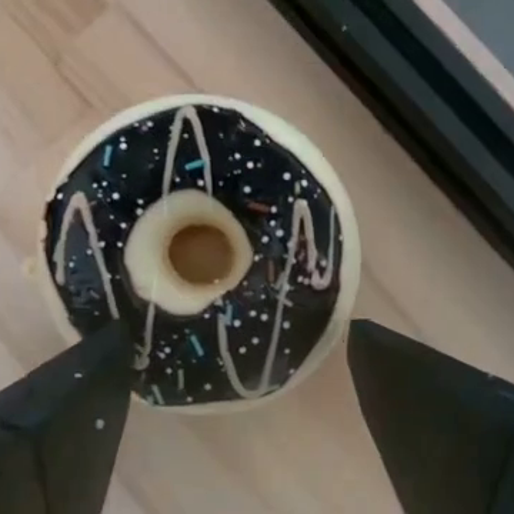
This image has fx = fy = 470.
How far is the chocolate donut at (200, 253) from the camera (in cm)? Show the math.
Physical span ≈ 7.7 cm
Edges: (75, 153), (329, 349)
Span in the image = √((329 - 75)² + (349 - 153)²) = 321 px
Depth = focal length × physical span / span in the image = 470 × 7.7 / 321 = 11.3 cm
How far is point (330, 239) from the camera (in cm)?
10.9
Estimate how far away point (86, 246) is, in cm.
10.8
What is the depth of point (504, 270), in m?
0.137
